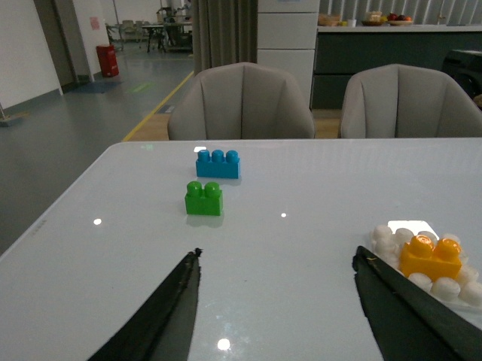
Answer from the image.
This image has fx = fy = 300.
Test: the block at (216, 165) width greater than 100 millimetres?
=> No
how long is the block at (216, 165)
=> Roughly 97 millimetres
